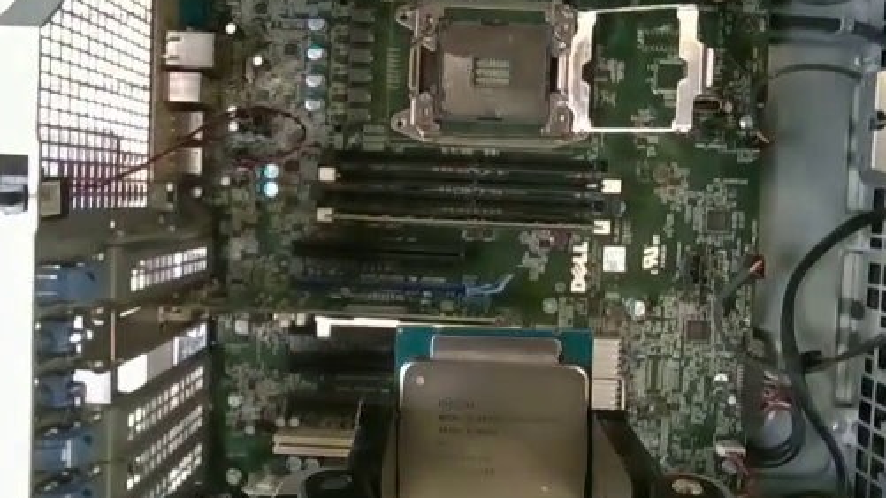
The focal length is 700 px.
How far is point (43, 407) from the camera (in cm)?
24.7
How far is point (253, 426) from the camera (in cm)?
37.0
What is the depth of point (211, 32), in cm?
36.1
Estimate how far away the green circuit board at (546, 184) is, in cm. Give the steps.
True size ≈ 28.4 cm
Opposite edges: (215, 183), (758, 185)
Size in pixels = √((758 − 215)² + (185 − 183)²) = 543 px
Distance from the camera = focal length × true size / size in pixels = 700 × 28.4 / 543 = 36.6 cm
